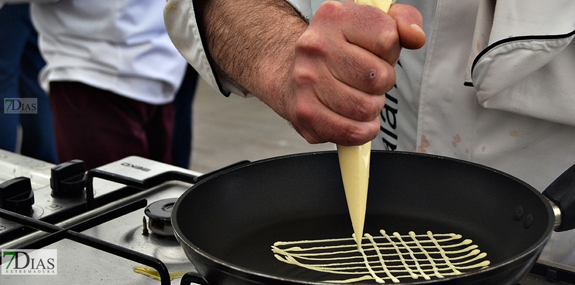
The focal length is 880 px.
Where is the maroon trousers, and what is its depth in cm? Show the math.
Position in the image: (108, 125)
Edge pixels: (53, 114), (171, 138)
Size in pixels = sqrt((171 - 53)**2 + (138 - 114)**2) = 120 px
Real size ~ 33.6 cm
Distance = focal length * real size / size in pixels = 880 * 33.6 / 120 = 246.4 cm
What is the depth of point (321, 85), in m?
1.278
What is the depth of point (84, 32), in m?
2.363
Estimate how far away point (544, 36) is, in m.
1.410
